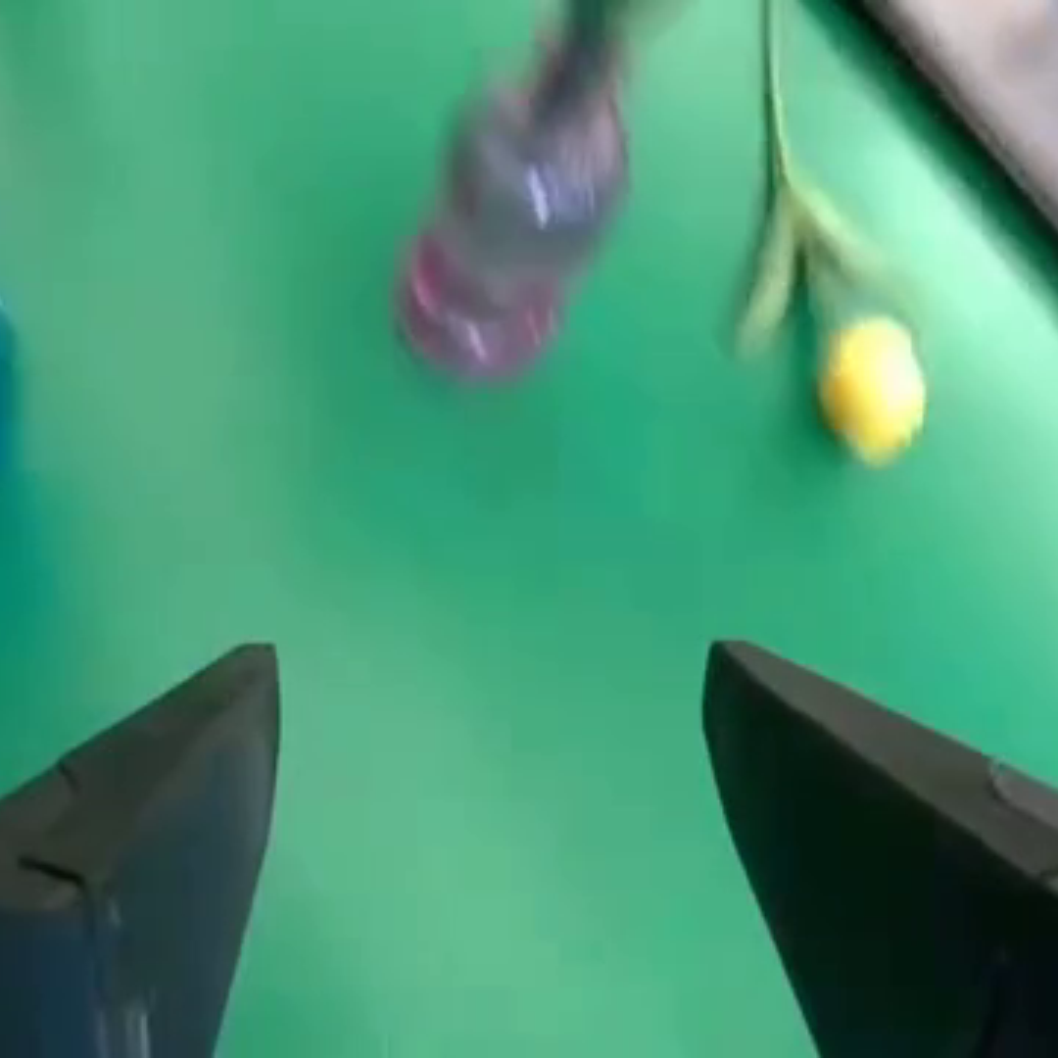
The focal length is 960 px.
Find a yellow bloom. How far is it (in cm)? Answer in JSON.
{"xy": [871, 380], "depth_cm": 37.8}
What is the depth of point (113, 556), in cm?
32.4
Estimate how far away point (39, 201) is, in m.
0.381
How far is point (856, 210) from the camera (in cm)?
46.6
